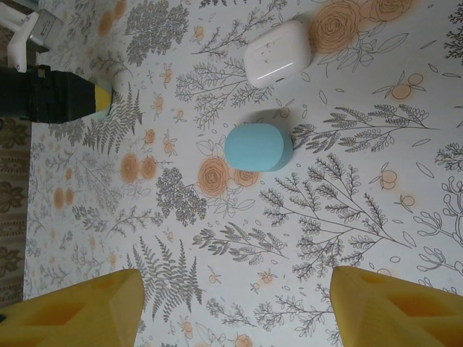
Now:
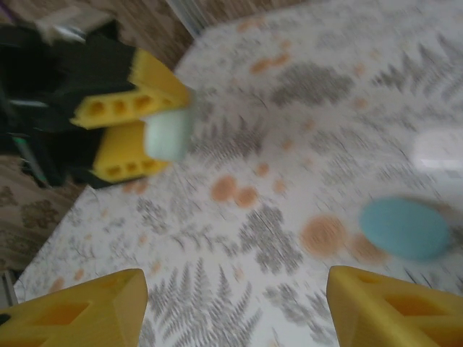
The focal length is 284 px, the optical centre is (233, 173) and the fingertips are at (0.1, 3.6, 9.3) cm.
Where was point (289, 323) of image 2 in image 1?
[216, 257]
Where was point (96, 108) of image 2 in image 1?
out of view
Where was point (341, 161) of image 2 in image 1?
[203, 101]
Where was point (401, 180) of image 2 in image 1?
[250, 98]
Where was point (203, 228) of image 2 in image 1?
[131, 211]
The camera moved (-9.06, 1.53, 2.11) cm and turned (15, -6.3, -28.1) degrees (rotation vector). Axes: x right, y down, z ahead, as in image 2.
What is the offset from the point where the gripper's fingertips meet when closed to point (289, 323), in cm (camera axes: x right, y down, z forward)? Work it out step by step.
In image 1: (216, 257)
Lens distortion: small
Without the rotation = (216, 257) rotated by (-15, 6.3, 28.1) degrees = (185, 329)
Disparity in x = 185 - 289 = -104 px
Pixels from centre = 185 - 233 = -48 px
Depth = (focal length * move right - pixels from centre * move ahead) / disparity = (284 * (-9.06) - (-48) * 2.11) / (-104) = (-2573.04 - (-101.28)) / (-104) = -2471.76 / (-104) = 23.8 cm
Right of the camera ~ 4.7 cm
Down from the camera ~ 12.8 cm
From the fingertips = (right, down, depth) - fingertips = (4.7, 12.8, 23.8) - (0.1, 3.6, 9.3) = (4.6, 9.2, 14.5) cm
Would closing now pinch that exact spot? no
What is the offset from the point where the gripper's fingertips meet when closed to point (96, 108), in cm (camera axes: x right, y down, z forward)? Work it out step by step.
In image 1: out of view, so can't triangulate
Depth ~ 15.3 cm
Right of the camera ~ -7.5 cm
Down from the camera ~ -3.6 cm
From the fingertips = (right, down, depth) - fingertips = (-7.5, -3.6, 15.3) - (0.1, 3.6, 9.3) = (-7.6, -7.2, 6.0) cm
Would closing now pinch that exact spot? no
